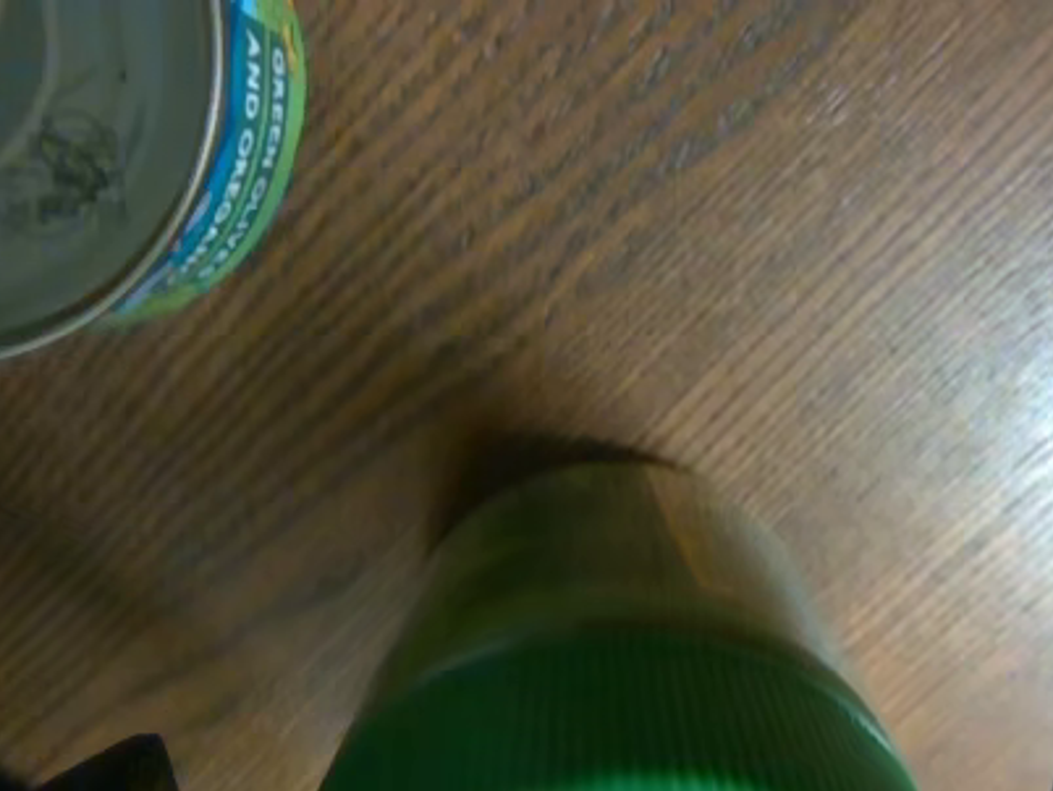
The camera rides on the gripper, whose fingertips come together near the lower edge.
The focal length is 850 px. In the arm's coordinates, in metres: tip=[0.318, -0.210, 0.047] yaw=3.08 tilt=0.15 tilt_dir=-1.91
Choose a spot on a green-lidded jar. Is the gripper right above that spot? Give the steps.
Green-lidded jar: at (619, 776)
Going straight down, the gripper lands at: (608, 584)
Error right in the image ≈ -0.001 m
Error up in the image ≈ 0.021 m (measured in the arm's xy plane; from this camera angle, the point appears below the landing spot)
Image right, in the arm's axes = (cos(yaw), sin(yaw)) = (cos(3.08), sin(3.08)) = (-0.998, 0.062)
Image up, in the arm's axes = (-sin(yaw), cos(yaw)) = (-0.062, -0.998)
Move = error right * image right + error up * image up = -0.001 * (-0.998, 0.062) + 0.021 * (-0.062, -0.998) = (0.000, -0.021) m
Goal = tip + move = (0.318, -0.210) + (0.000, -0.021) = (0.318, -0.231) m
Length of the move = sqrt(0.000^2 + (-0.021)^2) = 0.021 m
Lined up (within 0.02 m)? 0.021 >= 0.02, so no
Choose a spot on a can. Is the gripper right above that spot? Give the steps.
Can: at (43, 142)
Going straight down, the gripper lands at: (608, 584)
Error right in the image ≈ -0.064 m
Error up in the image ≈ 0.068 m
Image right, in the arm's axes = (cos(yaw), sin(yaw)) = (cos(3.08), sin(3.08)) = (-0.998, 0.062)
Image up, in the arm's axes = (-sin(yaw), cos(yaw)) = (-0.062, -0.998)
Move = error right * image right + error up * image up = -0.064 * (-0.998, 0.062) + 0.068 * (-0.062, -0.998) = (0.060, -0.072) m
Goal = tip + move = (0.318, -0.210) + (0.060, -0.072) = (0.378, -0.282) m
Length of the move = sqrt(0.060^2 + (-0.072)^2) = 0.094 m
Lined up (within 0.02 m)? 0.094 >= 0.02, so no
